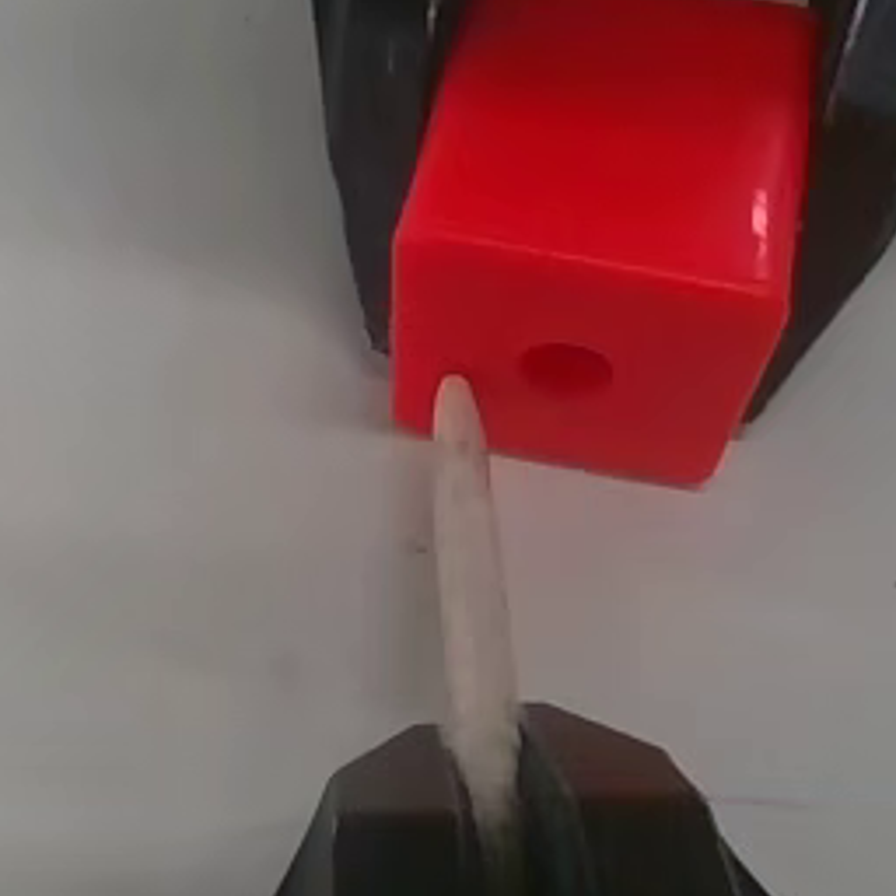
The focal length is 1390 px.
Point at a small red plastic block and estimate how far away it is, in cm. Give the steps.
Position in the image: (607, 201)
Opposite edges: (411, 190), (791, 255)
Size in the image = √((791 − 411)² + (255 − 190)²) = 386 px
Real size ≈ 2.8 cm
Distance from the camera = focal length × real size ÷ size in the image = 1390 × 2.8 ÷ 386 = 10.1 cm
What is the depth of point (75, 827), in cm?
11.6
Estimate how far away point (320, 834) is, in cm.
7.9
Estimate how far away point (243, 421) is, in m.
0.128
